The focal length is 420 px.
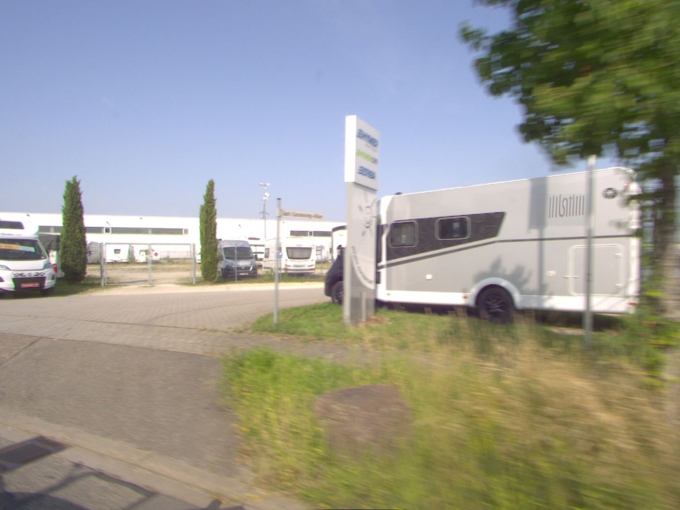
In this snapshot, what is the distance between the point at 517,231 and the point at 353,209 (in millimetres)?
3211

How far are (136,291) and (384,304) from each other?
36.6ft

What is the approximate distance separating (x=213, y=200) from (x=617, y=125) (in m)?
22.0

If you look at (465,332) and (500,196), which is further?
(500,196)

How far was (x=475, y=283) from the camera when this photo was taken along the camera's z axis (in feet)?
27.8

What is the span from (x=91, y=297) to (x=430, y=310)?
1161 centimetres

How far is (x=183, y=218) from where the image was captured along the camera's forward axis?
80.8 meters

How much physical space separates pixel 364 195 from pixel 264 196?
124 feet

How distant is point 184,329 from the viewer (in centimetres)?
826

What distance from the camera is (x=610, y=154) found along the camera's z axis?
2349 millimetres

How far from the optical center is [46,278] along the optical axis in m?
15.4

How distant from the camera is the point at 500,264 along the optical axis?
26.7ft

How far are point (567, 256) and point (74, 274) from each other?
20.9 m

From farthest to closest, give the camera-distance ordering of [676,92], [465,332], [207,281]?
[207,281]
[465,332]
[676,92]

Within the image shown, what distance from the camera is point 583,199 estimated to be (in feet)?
23.8

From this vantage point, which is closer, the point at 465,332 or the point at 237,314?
the point at 465,332

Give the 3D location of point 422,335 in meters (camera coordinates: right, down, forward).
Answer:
(1.36, 1.28, 6.80)

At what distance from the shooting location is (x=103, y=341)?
7290mm

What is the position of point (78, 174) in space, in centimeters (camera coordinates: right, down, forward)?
(-1237, -366, 2039)

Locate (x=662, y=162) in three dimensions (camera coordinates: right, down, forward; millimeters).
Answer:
(1707, -471, 2146)

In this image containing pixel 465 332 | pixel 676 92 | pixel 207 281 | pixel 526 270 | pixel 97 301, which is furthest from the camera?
pixel 207 281

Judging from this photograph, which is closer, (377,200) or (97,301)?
(377,200)

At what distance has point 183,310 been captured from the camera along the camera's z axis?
10946 millimetres
